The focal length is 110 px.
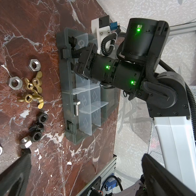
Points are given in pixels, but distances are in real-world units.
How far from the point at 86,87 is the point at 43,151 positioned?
0.208 meters

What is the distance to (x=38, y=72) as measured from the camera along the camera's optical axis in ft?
0.790

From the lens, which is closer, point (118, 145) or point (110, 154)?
point (110, 154)

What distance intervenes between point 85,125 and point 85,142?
0.118 metres

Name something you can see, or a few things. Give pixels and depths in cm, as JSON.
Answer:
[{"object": "silver screw", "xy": [77, 107], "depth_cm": 34.0}]

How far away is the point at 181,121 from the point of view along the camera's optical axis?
0.207 meters

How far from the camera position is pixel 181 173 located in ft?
0.774

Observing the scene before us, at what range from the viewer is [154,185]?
0.086m

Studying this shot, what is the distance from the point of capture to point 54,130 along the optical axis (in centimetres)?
31.2

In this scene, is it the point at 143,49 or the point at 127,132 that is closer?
the point at 143,49

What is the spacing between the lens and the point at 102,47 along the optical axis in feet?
0.812

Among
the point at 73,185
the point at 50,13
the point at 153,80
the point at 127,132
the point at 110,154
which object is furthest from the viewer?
the point at 127,132

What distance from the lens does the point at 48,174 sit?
12.19 inches

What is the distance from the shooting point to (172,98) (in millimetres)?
186

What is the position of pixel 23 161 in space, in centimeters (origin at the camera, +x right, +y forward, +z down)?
(-5.6, 7.8, 4.5)

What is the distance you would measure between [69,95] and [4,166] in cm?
20.2

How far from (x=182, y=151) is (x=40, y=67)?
33.9cm

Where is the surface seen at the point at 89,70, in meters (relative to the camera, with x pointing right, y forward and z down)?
(-0.020, 0.252, -0.060)
